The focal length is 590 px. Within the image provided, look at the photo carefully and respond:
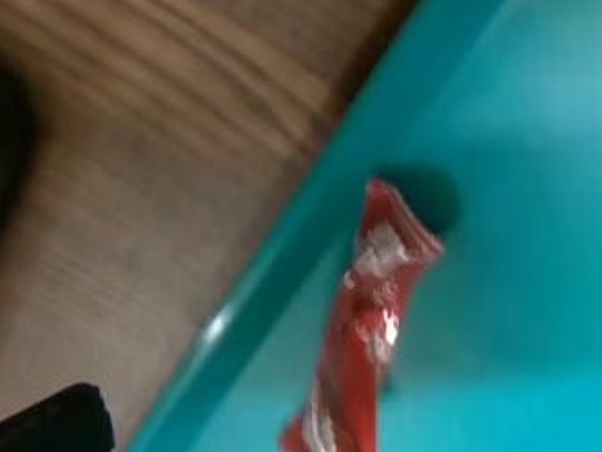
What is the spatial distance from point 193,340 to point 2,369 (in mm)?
61

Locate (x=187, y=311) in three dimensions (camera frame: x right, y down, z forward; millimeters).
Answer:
(-32, 24, 177)

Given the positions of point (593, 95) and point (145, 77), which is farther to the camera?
point (145, 77)

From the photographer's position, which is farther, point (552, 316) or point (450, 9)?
point (552, 316)

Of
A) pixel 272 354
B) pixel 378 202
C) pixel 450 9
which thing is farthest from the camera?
pixel 272 354

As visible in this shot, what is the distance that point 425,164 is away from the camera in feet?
0.486

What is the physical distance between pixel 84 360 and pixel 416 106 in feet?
0.409

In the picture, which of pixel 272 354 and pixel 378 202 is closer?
pixel 378 202

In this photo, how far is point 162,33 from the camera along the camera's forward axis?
0.497 ft

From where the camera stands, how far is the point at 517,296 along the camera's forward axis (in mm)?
156

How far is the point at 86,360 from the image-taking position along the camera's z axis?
189 mm

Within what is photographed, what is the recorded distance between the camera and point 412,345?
0.166 metres

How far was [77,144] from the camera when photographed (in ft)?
0.543

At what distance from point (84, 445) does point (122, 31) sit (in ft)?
0.330

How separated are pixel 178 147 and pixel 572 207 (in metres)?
0.104

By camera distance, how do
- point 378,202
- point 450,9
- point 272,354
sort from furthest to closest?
point 272,354, point 378,202, point 450,9

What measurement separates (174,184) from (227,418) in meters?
0.073

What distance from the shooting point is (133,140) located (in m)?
0.162

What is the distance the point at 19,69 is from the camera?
0.161 meters

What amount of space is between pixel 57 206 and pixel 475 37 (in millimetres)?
121

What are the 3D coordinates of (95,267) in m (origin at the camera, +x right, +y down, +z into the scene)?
(-0.057, 0.012, 0.177)

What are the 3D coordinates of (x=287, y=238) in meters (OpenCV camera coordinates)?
(-0.003, 0.003, 0.150)

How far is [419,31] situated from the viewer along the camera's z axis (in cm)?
12.6
